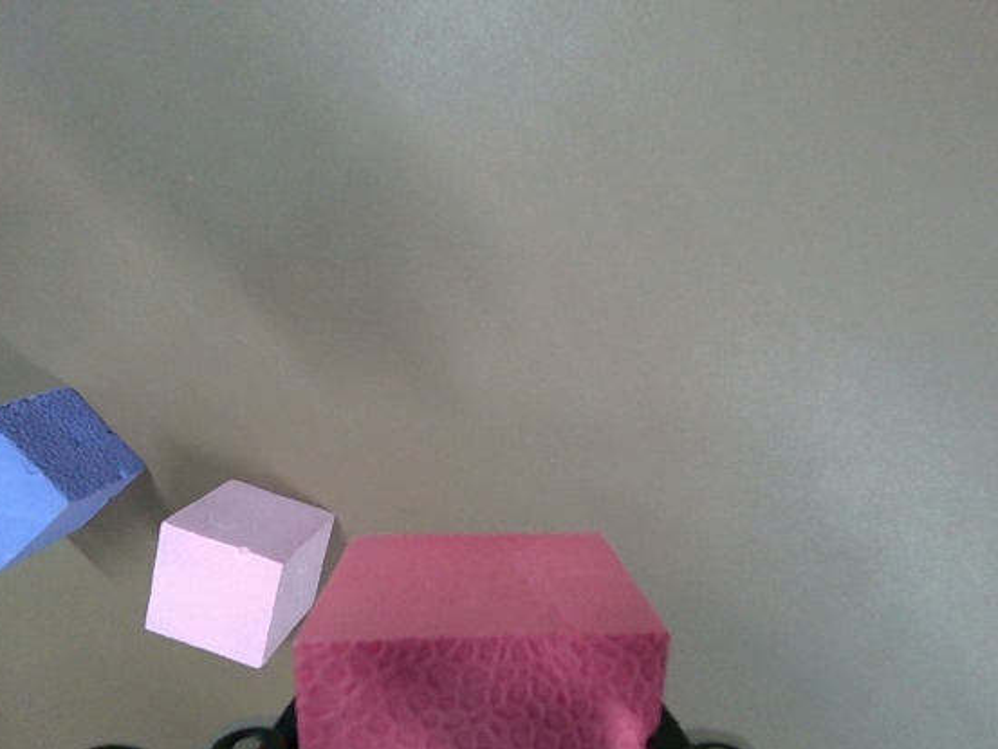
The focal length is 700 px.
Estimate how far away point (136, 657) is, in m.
0.414
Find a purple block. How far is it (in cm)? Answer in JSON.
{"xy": [36, 473], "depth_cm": 32.2}
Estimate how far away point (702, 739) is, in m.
0.118
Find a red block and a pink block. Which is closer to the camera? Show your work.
Red block: pixel (477, 693), depth ~ 10.7 cm
Pink block: pixel (233, 574), depth ~ 31.8 cm
Depths: 10.7 < 31.8
Closer to the camera: red block
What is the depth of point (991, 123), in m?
0.292
